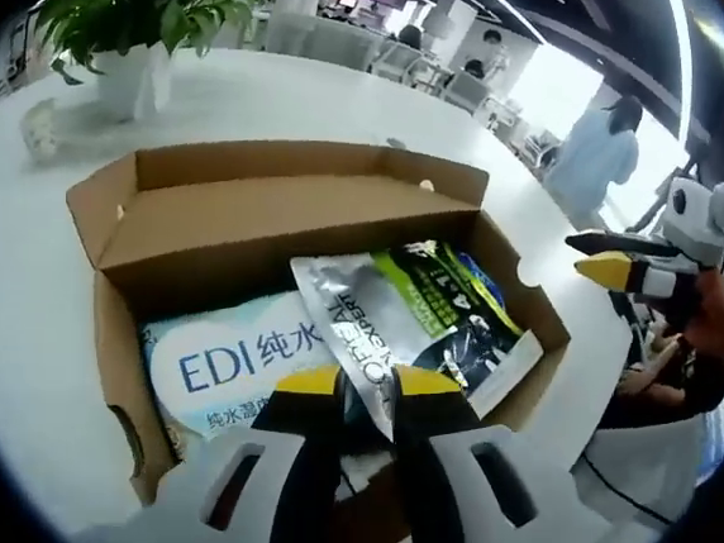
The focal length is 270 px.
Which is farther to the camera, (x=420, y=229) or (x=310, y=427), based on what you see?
(x=420, y=229)

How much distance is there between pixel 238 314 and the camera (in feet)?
0.407

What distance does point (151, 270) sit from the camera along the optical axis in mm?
97

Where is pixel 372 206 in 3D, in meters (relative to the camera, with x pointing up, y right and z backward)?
(0.046, 0.008, -0.187)

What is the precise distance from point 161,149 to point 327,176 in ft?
0.584

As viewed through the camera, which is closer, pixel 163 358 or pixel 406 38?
pixel 163 358

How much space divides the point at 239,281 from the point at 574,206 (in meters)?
1.906

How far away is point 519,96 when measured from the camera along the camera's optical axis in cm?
359.4

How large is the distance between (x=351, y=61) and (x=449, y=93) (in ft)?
7.242

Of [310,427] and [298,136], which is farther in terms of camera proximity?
[298,136]

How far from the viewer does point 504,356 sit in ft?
0.553

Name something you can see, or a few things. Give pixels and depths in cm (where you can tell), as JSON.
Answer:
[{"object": "shoe box", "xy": [287, 212], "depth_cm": 15.9}, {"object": "white counter", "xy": [20, 287]}]

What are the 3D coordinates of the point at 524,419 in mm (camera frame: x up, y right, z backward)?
(-88, 94, -117)

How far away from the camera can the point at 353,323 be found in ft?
0.459

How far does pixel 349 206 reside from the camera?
0.590 feet

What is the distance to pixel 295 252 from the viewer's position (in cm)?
14.6

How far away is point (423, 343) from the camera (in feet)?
0.494

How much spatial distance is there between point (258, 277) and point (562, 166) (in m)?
1.917
